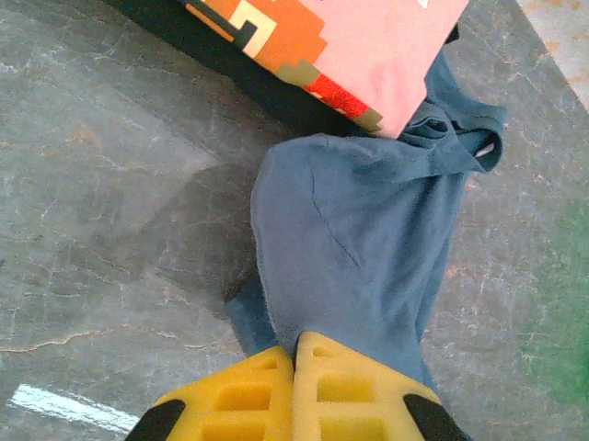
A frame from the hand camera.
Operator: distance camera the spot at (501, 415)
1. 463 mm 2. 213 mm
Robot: 1. 463 mm
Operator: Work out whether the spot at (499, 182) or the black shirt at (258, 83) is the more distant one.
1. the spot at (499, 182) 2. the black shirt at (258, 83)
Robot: 1. the spot at (499, 182)
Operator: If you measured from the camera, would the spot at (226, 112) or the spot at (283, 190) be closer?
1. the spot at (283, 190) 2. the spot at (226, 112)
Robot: 1. the spot at (283, 190)
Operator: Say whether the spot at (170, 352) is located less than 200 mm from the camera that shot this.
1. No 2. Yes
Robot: 1. No
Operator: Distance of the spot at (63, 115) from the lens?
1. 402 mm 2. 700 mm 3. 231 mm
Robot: 3. 231 mm
